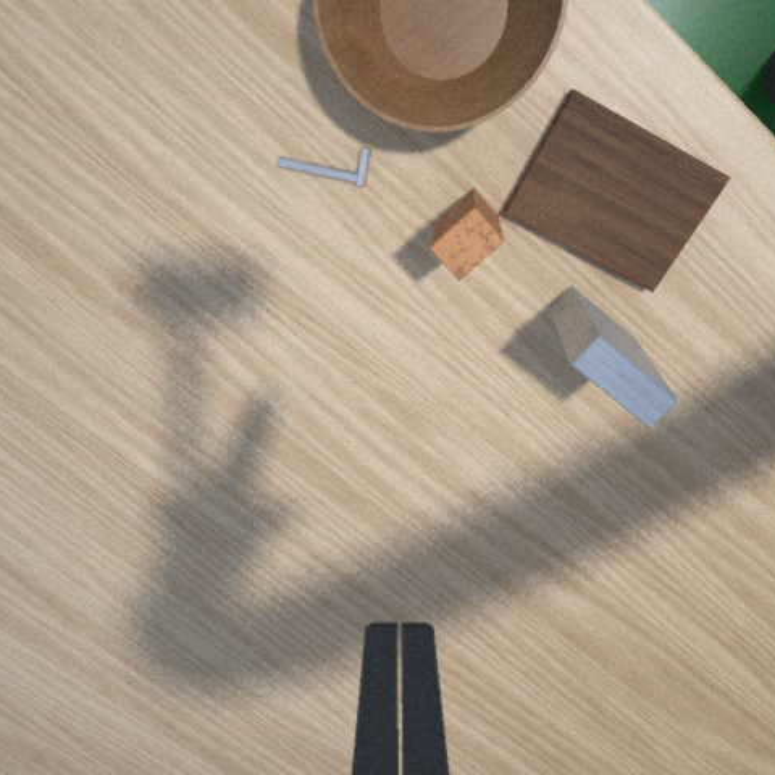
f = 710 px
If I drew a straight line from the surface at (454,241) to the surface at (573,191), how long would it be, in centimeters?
10

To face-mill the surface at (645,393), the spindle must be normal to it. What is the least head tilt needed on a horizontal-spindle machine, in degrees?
90

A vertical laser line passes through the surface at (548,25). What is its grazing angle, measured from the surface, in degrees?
18

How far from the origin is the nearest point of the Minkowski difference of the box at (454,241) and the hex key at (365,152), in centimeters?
5

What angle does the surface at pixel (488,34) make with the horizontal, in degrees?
0

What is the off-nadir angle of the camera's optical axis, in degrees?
23

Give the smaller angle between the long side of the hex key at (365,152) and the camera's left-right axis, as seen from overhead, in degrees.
11

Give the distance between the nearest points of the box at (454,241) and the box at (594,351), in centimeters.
6

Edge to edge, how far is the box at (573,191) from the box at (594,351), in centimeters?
2

